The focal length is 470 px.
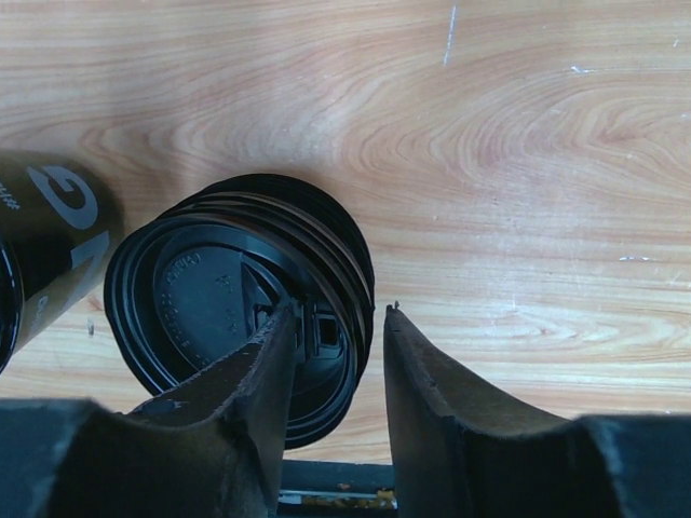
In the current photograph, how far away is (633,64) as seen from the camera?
0.629 ft

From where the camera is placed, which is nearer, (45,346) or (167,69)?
(167,69)

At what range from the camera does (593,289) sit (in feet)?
0.71

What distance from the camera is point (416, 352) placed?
0.10 metres

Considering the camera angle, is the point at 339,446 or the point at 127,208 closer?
the point at 127,208

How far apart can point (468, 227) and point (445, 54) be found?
0.07 metres

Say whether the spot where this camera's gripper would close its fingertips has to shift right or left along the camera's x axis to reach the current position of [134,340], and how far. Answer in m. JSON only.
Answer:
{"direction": "left", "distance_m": 0.071}

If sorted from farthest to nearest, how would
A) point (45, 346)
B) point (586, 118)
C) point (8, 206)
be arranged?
point (45, 346)
point (586, 118)
point (8, 206)

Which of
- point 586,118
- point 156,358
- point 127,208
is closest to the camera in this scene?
point 156,358

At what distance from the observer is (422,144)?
20.5 cm

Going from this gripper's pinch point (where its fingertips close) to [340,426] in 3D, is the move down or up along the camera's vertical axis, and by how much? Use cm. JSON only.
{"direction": "down", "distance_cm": 6.9}

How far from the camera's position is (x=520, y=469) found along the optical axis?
0.144 ft

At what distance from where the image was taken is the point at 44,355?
0.24 meters

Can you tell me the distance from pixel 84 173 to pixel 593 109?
0.22 m

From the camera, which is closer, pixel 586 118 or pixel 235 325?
pixel 235 325

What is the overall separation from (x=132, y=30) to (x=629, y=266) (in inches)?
9.65

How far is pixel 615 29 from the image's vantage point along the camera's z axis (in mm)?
189

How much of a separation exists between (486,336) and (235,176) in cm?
14.0

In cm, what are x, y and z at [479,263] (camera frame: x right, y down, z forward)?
(6.2, 0.2, 21.7)

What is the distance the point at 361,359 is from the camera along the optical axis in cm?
15.4

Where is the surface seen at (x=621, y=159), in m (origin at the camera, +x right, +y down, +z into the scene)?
(0.119, -0.043, 0.201)

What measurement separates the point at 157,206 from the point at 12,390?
0.455ft

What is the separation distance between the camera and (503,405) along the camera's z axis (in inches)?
3.02

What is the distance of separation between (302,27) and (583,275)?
0.17 m

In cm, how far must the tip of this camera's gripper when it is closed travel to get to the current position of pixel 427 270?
8.2

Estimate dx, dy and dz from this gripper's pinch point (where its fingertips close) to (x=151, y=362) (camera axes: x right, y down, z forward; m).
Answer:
(-0.067, 0.018, 0.015)

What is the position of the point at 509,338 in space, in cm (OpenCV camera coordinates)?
(7.9, 3.8, 22.6)
